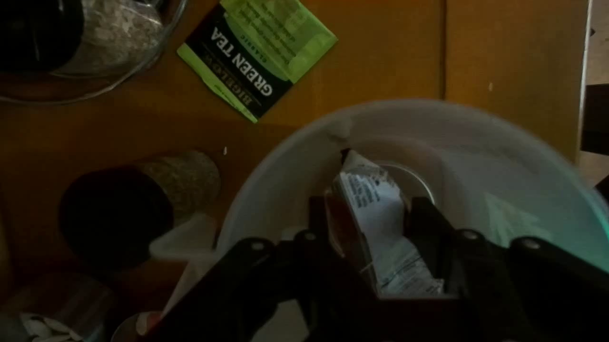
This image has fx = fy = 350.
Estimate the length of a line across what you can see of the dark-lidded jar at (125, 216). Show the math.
Actual size ≈ 8.6 cm
Edge pixels: (61, 232), (218, 193)
Size in the image = √((218 - 61)² + (232 - 193)²) = 162 px
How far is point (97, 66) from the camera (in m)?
0.160
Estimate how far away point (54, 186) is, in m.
0.241
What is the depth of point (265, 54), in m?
0.214
